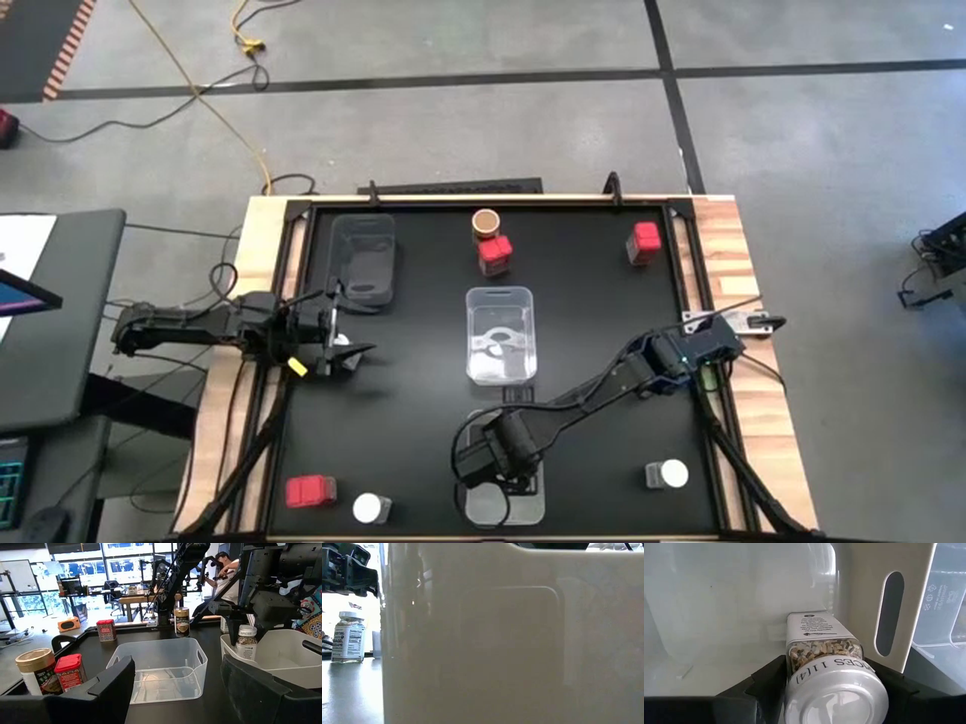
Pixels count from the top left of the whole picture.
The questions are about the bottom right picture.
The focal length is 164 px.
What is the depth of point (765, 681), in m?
0.069
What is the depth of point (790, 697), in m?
0.069
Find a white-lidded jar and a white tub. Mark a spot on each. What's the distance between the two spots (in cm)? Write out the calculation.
White-lidded jar: pixel (828, 671), depth ~ 6.7 cm
White tub: pixel (719, 613), depth ~ 14.8 cm
Offset in the image plane ~ 9.4 cm
Depth offset = 14.8 - 6.7 = 8.1 cm
Straight-line distance = sqrt(offset in the image plane**2 + depth offset**2) = sqrt(9.4**2 + 8.1**2) = 12.4 cm
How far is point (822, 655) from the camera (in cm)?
8.5
